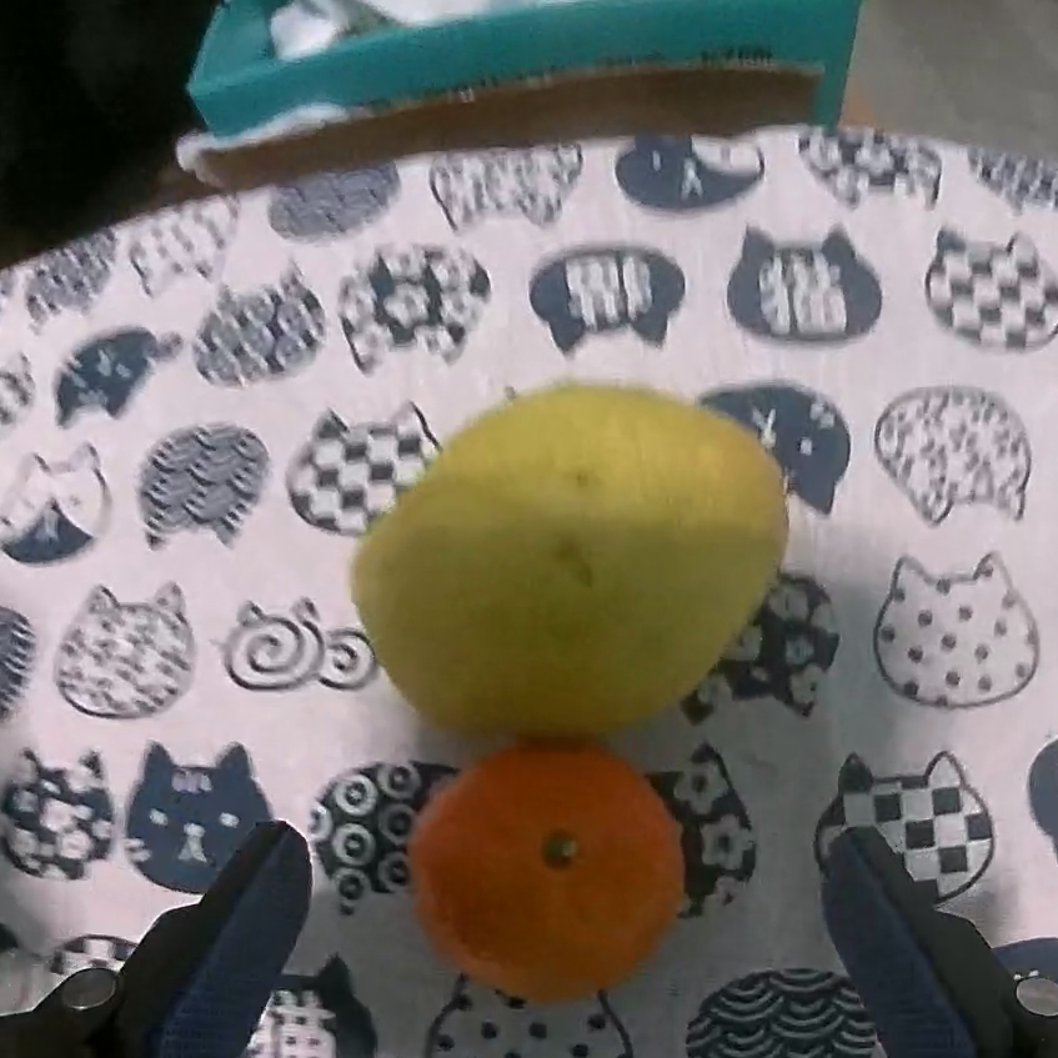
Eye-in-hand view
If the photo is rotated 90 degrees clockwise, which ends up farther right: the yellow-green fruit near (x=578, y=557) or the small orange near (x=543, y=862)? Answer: The yellow-green fruit
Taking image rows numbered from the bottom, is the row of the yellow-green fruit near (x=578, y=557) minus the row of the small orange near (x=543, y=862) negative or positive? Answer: Positive
